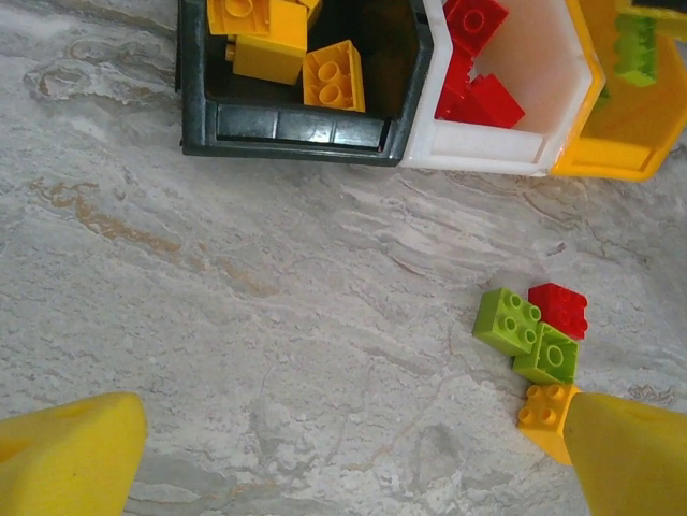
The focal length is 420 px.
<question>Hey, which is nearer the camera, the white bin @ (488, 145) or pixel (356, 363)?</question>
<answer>Pixel (356, 363) is the nearer one.</answer>
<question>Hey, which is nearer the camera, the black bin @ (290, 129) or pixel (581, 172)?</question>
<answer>The black bin @ (290, 129) is the nearer one.</answer>
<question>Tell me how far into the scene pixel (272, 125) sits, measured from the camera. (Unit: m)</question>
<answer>Looks like 0.210m.</answer>
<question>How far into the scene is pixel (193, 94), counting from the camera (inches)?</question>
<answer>Depth: 7.3in.</answer>
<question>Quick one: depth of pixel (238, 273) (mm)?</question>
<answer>Depth: 220mm.</answer>
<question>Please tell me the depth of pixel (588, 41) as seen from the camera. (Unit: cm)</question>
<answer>I'd say 27.2cm.</answer>
